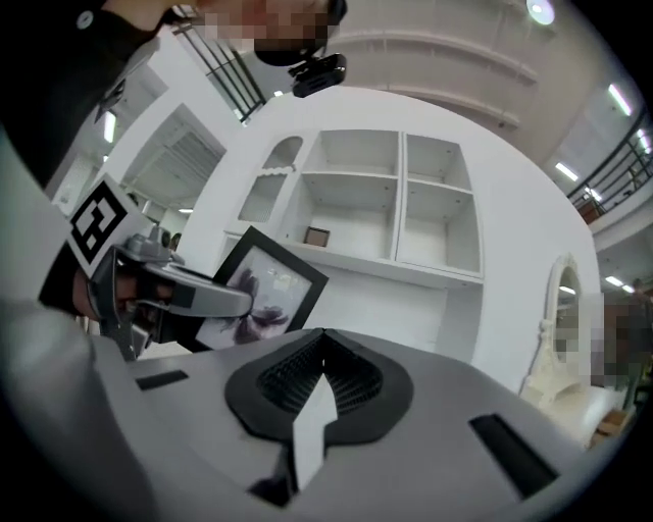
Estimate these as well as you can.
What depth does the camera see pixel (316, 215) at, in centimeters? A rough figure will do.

80 cm

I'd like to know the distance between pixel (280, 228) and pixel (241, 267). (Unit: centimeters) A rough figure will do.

42 cm

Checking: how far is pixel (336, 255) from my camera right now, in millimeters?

481 mm

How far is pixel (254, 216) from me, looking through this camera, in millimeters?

579 mm

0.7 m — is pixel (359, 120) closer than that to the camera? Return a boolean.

False

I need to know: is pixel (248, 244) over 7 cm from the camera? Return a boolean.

True

